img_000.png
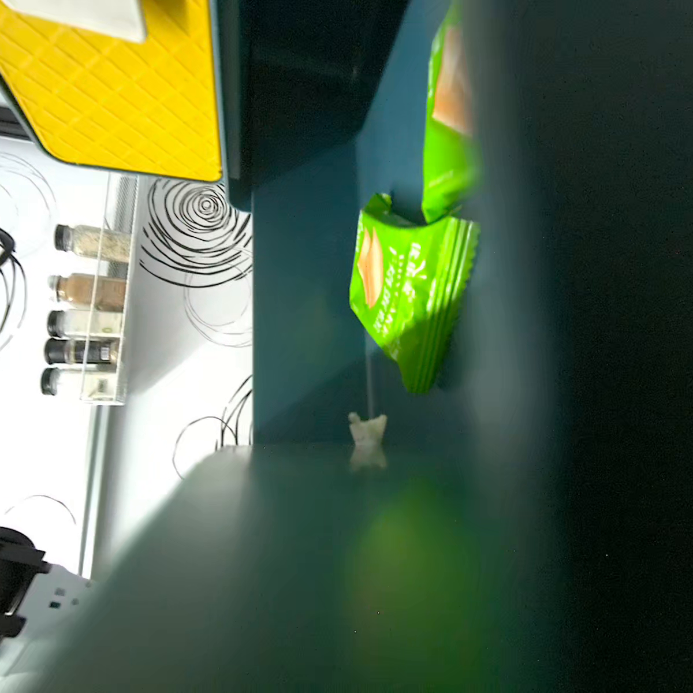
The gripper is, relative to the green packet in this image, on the left.
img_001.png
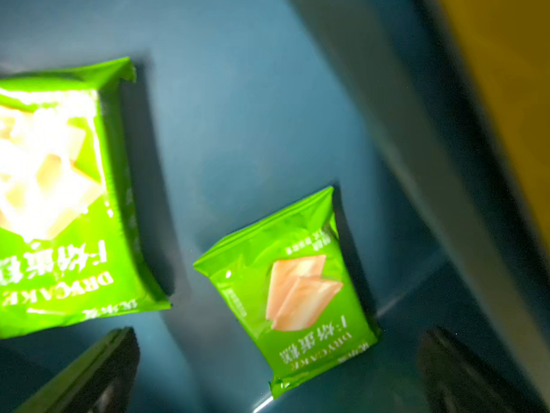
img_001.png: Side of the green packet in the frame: left.
